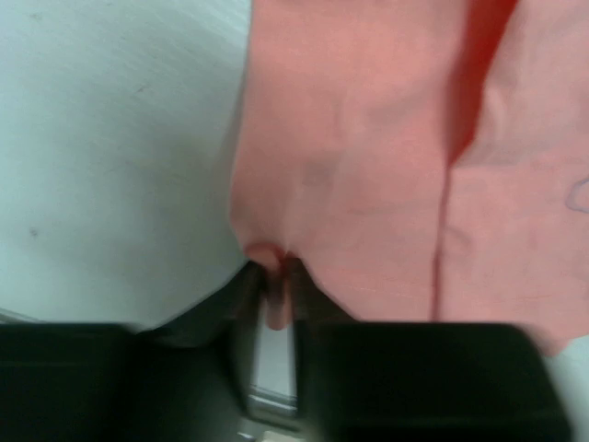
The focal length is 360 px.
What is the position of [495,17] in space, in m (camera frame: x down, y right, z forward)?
(-0.062, 0.063, 0.108)

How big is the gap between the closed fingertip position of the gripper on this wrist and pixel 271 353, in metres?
0.05

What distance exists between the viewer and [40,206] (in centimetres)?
13.1

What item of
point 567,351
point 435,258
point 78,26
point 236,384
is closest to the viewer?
point 236,384

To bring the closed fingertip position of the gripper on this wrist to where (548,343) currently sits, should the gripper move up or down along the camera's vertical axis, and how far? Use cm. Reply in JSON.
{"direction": "down", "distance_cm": 4.4}

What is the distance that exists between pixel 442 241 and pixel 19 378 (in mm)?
146

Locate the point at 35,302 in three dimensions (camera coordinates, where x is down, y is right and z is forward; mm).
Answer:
(33, -108, 153)

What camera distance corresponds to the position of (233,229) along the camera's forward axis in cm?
14.1

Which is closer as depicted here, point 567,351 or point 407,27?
point 407,27

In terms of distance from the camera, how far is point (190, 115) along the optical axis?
4.65 inches

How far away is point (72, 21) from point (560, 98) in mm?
155

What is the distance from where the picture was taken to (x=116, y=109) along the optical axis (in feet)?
0.38

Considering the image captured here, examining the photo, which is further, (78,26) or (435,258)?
(435,258)

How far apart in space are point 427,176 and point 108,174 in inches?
4.53

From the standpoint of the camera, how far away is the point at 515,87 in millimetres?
117

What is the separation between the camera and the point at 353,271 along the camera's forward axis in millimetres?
154

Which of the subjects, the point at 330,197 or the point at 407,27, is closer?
the point at 407,27

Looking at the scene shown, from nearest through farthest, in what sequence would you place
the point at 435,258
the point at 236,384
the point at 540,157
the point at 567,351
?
1. the point at 236,384
2. the point at 540,157
3. the point at 435,258
4. the point at 567,351

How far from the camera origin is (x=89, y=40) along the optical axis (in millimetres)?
105

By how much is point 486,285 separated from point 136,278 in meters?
0.15

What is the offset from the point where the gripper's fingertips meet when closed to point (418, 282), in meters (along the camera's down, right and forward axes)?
(0.009, 0.063, 0.009)

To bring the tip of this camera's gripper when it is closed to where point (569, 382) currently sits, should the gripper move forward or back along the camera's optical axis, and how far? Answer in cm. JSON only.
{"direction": "forward", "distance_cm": 5.5}

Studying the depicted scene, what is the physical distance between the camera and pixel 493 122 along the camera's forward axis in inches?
4.76

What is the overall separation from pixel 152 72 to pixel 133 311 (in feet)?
0.34

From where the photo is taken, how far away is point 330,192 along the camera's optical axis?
0.441ft

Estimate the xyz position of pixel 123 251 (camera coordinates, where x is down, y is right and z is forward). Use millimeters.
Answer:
(11, -65, 143)

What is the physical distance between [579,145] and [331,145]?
0.09 meters
